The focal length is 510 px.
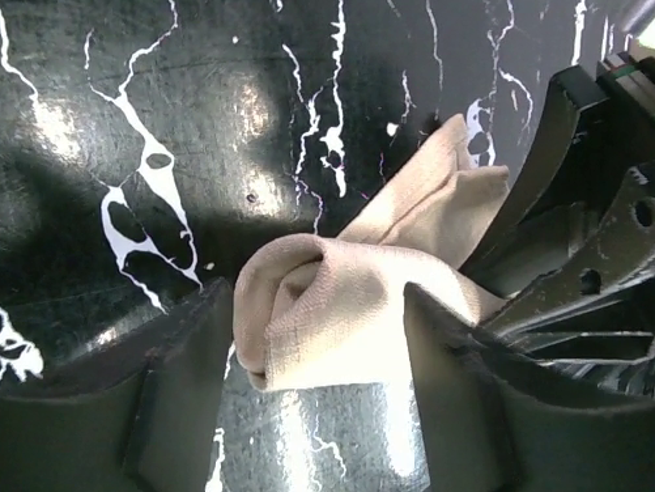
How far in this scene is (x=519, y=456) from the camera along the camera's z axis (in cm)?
6.9

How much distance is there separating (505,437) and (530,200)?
0.133m

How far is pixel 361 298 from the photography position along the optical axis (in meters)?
0.164

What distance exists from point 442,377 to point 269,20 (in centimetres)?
11.9

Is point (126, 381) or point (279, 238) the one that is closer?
point (126, 381)

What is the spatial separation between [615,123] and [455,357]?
111mm

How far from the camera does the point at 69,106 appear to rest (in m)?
0.128

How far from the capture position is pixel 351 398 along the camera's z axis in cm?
22.4

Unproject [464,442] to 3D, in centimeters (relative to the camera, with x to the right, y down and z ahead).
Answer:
(2.5, 3.5, 9.3)

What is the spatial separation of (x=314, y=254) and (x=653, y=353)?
13.6cm

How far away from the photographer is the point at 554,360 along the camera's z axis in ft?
0.692

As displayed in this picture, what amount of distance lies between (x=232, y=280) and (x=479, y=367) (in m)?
0.102

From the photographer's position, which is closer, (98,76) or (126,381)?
(126,381)

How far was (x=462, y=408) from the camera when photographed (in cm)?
9.4

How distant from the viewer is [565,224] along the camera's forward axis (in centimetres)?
19.8

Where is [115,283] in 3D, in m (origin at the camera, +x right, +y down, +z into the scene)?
(-0.061, 0.011, 0.146)

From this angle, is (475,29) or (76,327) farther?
(475,29)

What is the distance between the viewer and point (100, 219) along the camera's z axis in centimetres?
13.9

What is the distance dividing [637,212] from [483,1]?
0.130m

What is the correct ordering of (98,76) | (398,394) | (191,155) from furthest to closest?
1. (398,394)
2. (191,155)
3. (98,76)

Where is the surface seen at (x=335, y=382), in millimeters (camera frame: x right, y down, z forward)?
(3, 46, 172)

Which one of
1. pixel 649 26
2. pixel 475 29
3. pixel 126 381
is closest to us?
pixel 126 381

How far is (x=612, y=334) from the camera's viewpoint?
0.625 feet
